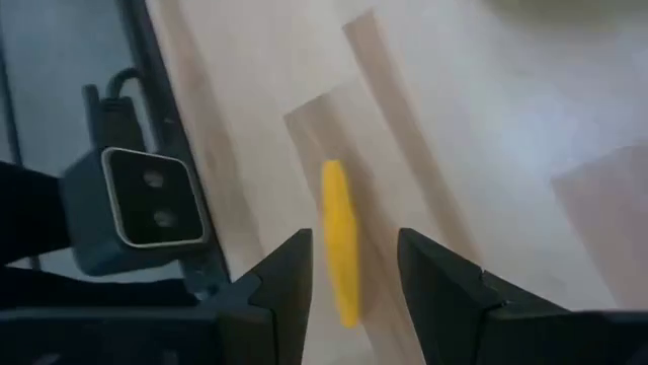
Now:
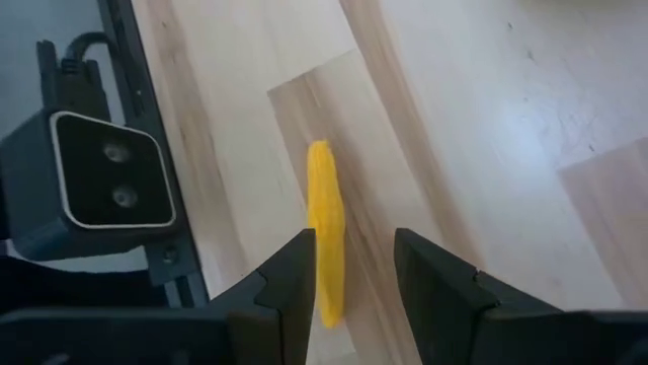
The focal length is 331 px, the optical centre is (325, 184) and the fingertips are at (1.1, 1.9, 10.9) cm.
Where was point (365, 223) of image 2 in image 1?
[377, 234]
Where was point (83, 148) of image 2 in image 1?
[130, 178]
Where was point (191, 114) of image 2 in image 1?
[215, 138]
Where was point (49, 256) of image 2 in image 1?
[104, 271]
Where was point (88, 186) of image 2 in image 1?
[135, 210]
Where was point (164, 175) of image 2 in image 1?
[194, 195]
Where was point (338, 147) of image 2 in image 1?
[349, 165]
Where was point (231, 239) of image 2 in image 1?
[256, 252]
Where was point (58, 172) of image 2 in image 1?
[110, 201]
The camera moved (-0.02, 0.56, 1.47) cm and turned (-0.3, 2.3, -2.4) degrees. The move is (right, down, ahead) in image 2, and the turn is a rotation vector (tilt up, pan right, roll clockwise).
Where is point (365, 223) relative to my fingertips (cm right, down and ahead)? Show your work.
In image 1: (377, 234)
Lens distortion: small, but there's too little parallax to triangulate reliably
Depth by eye: about 12.7 cm
Right of the camera = (x - centre x) * depth / focal length = (365 - 325) * 12.7 / 331 = 1.5 cm
Down from the camera = (y - centre y) * depth / focal length = (223 - 184) * 12.7 / 331 = 1.5 cm
From the fingertips = (right, down, depth) - fingertips = (1.5, 1.5, 12.7) - (1.1, 1.9, 10.9) = (0.4, -0.4, 1.8) cm
Is that point where the fingertips would close? no
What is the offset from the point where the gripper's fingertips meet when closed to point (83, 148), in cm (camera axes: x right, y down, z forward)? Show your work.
In image 1: (130, 178)
Lens distortion: small
With the camera's turn undone = (130, 178) rotated by (0.3, -2.3, 2.4) degrees = (112, 167)
Disparity in x = 112 - 83 = 29 px
Pixels from centre = 112 - 325 = -213 px
Depth = (focal length * move right - pixels from centre * move ahead) / disparity = (331 * (-0.02) - (-213) * 1.47) / 29 = (-6.62 - (-313.11)) / 29 = 306.49 / 29 = 10.6 cm
Right of the camera = (x - centre x) * depth / focal length = (83 - 325) * 10.6 / 331 = -7.7 cm
Down from the camera = (y - centre y) * depth / focal length = (148 - 184) * 10.6 / 331 = -1.2 cm
From the fingertips = (right, down, depth) - fingertips = (-7.7, -1.2, 10.6) - (1.1, 1.9, 10.9) = (-8.8, -3.1, -0.3) cm
Is that point where the fingertips would close? no
